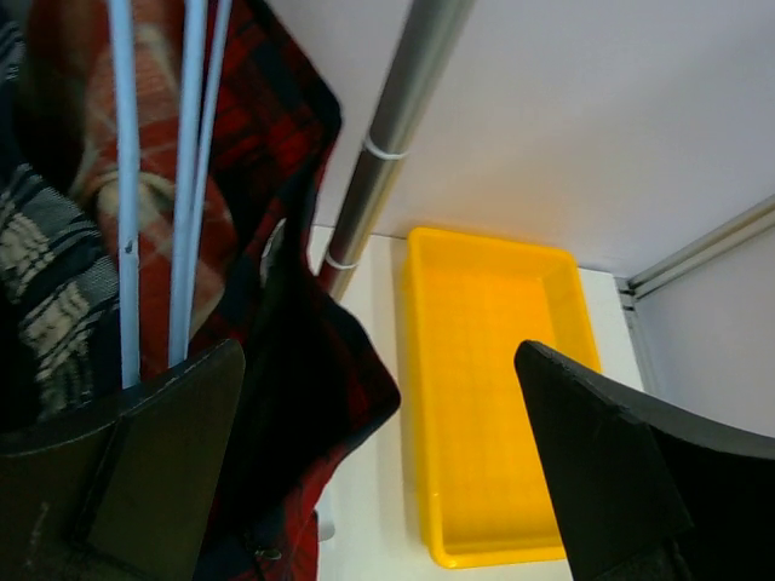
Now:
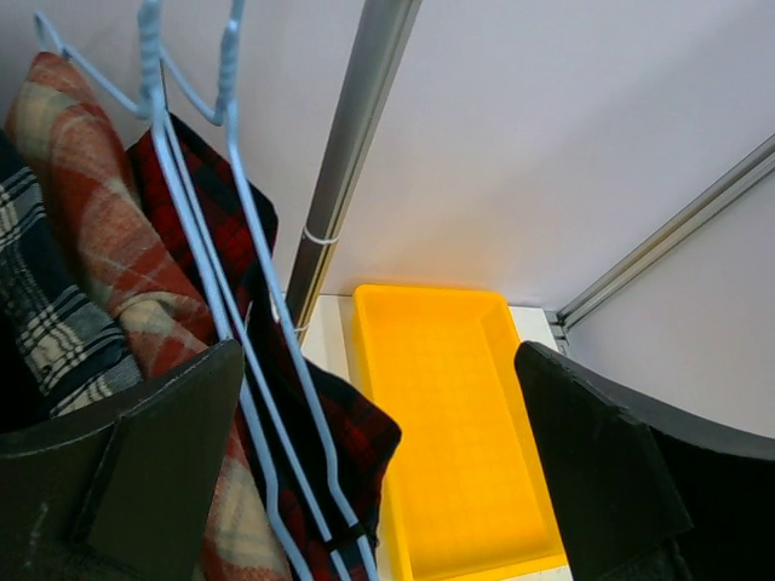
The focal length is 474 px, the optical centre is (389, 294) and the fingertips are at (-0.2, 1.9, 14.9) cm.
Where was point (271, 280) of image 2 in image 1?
[321, 199]
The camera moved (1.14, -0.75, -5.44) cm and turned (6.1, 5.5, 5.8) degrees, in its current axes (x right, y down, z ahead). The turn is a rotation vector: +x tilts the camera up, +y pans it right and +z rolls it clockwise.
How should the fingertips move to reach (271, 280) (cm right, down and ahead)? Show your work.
In image 1: (321, 199)
Lens distortion: small
With the camera's turn undone = (321, 199) rotated by (-6.1, -5.5, -5.8) degrees = (268, 259)
Shift in y = 259 - 280 = -21 px
Pixels from centre = 259 - 294 = -35 px
Depth = (focal length · move down - pixels from centre · move ahead) / shift = (474 · (-0.75) - (-35) · (-5.44)) / (-21) = (-355.5 - 190.4) / (-21) = -545.9 / (-21) = 26.0 cm
Right of the camera = (x - centre x) · depth / focal length = (271 - 389) · 26.0 / 474 = -6.5 cm
Down from the camera = (y - centre y) · depth / focal length = (280 - 294) · 26.0 / 474 = -0.8 cm
From the fingertips = (right, down, depth) - fingertips = (-6.5, -0.8, 26.0) - (-0.2, 1.9, 14.9) = (-6.3, -2.7, 11.1) cm
Between the fingers? no
